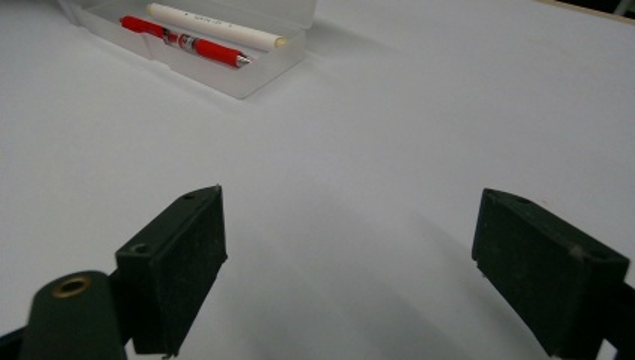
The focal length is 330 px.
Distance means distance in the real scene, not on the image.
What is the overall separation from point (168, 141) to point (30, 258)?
0.256 feet

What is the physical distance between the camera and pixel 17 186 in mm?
155

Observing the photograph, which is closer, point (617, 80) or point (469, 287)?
point (469, 287)

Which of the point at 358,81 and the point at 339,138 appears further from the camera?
the point at 358,81

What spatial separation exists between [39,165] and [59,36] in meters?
0.165

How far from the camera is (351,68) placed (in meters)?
0.228

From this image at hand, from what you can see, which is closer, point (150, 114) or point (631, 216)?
point (631, 216)

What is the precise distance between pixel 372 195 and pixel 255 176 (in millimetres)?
57

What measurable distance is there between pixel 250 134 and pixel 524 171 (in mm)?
143

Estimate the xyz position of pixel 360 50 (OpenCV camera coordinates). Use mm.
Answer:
(33, -98, 246)

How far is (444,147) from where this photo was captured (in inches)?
6.82

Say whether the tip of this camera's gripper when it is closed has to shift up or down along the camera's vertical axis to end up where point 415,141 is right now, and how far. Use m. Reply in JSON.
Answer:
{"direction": "up", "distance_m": 0.027}

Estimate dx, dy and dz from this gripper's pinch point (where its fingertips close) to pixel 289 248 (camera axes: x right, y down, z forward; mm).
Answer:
(-20, 21, 20)

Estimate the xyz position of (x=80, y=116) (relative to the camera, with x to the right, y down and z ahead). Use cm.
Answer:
(-14.2, -3.8, 19.3)

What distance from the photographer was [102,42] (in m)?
0.259

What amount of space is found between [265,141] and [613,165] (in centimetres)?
18.1

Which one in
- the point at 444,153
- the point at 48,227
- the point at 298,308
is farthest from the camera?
the point at 444,153

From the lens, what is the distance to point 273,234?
0.136 meters

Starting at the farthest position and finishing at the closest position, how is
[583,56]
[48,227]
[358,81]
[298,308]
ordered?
[583,56] > [358,81] > [48,227] > [298,308]

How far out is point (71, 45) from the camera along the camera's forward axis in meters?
0.255

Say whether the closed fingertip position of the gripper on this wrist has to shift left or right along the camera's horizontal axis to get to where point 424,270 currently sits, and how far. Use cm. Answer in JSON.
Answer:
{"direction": "right", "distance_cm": 3.3}

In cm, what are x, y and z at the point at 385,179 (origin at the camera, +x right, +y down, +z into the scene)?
(3.3, 0.0, 15.8)

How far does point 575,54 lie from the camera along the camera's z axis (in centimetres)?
24.9

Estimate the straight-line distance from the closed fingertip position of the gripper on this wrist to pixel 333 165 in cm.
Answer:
5.3

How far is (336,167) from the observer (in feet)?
0.534

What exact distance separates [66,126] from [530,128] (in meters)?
0.267

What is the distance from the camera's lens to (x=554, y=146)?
17.5 cm
